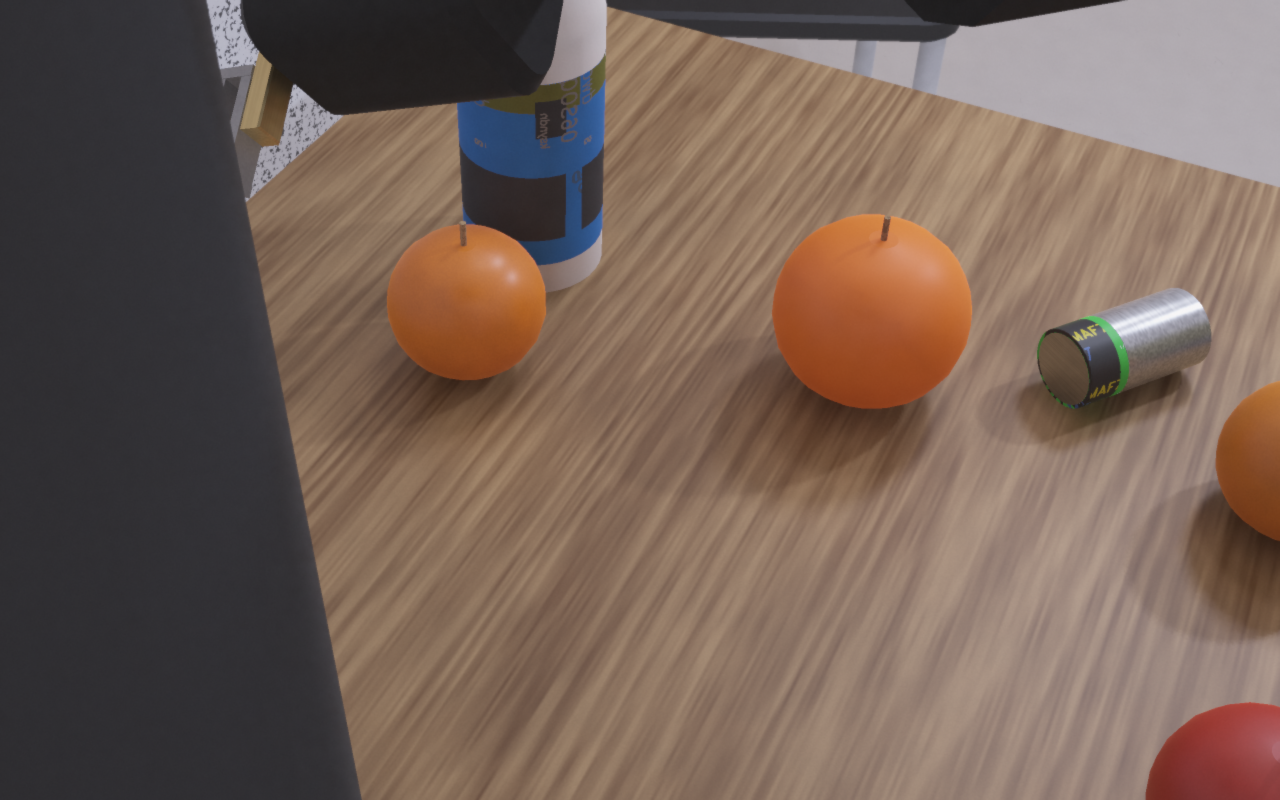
the battery seen at (x=1123, y=347) range from camera	61 cm
dist the battery seen at (x=1123, y=347) to pixel (x=1092, y=247)	11 cm
closest to lens, pixel (x=526, y=319) or pixel (x=557, y=683)	Pixel (x=557, y=683)
pixel (x=350, y=731) vs pixel (x=410, y=277) farther	Pixel (x=410, y=277)
pixel (x=946, y=423) z distance from camera	62 cm
